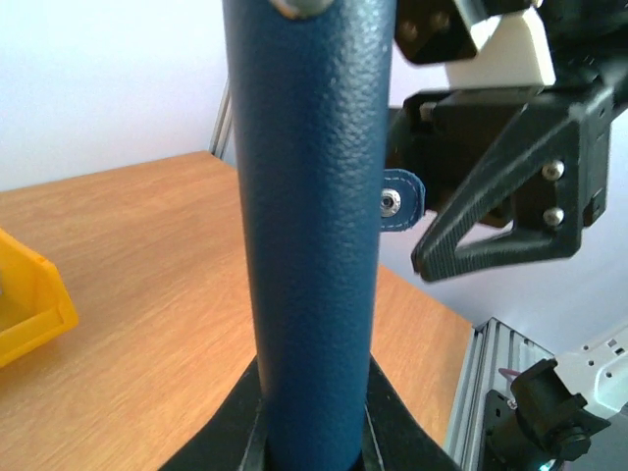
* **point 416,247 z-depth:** 14.2cm
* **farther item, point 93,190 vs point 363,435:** point 93,190
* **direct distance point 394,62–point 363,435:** 73.6cm
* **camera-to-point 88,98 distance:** 59.5cm
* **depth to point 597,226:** 63.4cm
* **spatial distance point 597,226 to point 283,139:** 76.4cm
